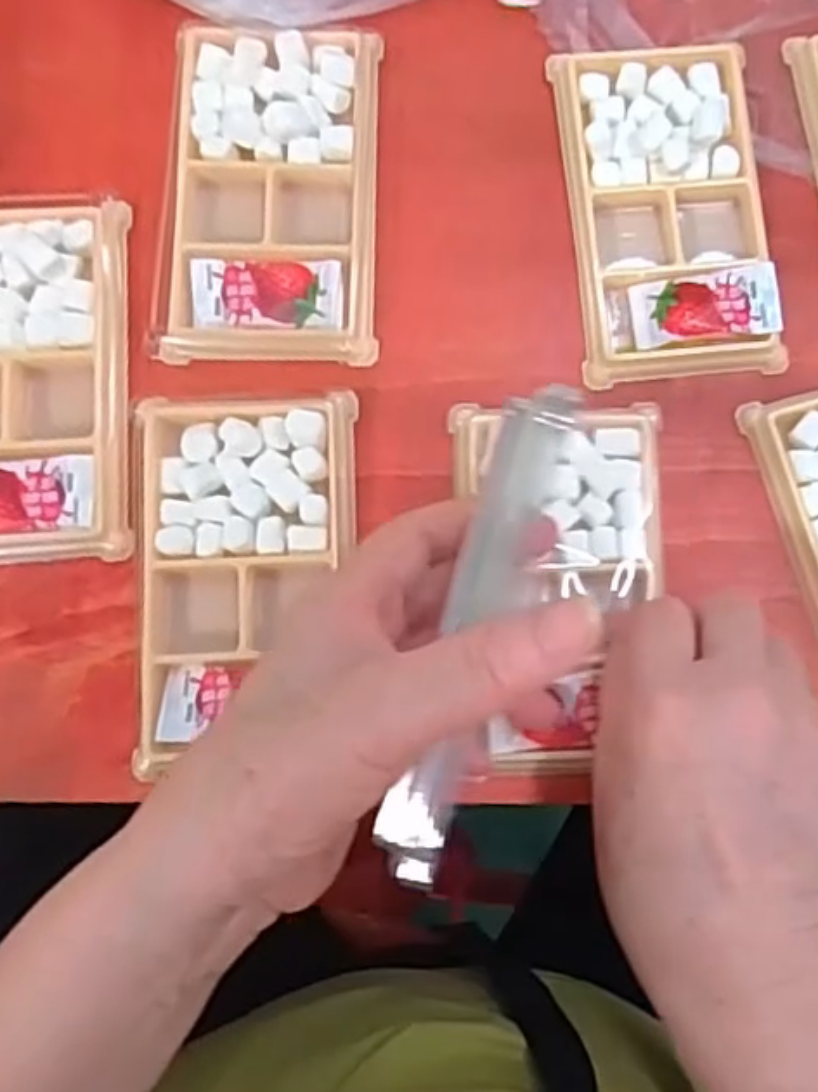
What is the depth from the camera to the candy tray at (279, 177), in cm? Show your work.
Opposite edges: (266, 30), (266, 360)
Physical span across the line of sight: about 12.8 cm
Apparent span = 360 - 30 = 330 px
Focal length: about 970 px
Distance from the camera = focal length * physical span / apparent span = 970 * 12.8 / 330 = 37.6 cm
